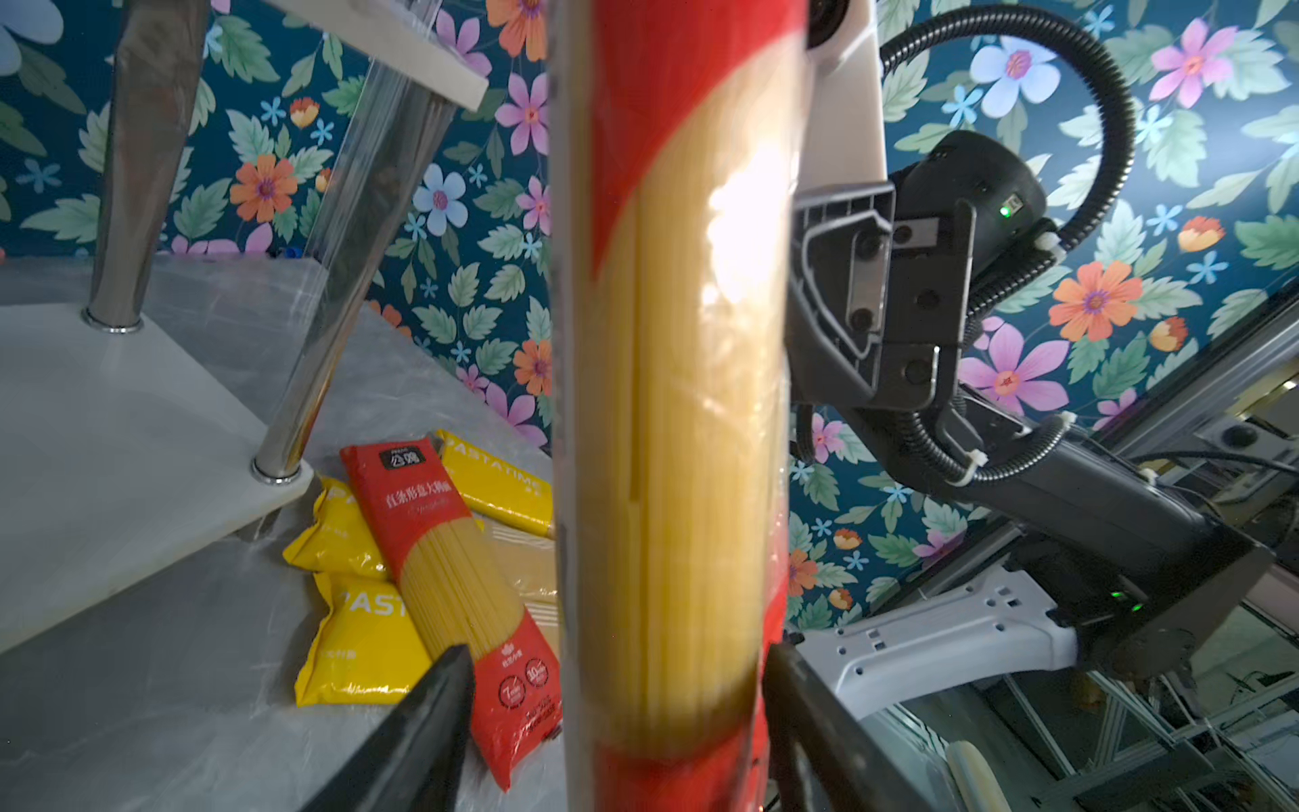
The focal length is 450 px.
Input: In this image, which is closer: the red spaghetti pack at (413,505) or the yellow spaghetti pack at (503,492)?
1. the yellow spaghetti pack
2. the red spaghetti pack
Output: 2. the red spaghetti pack
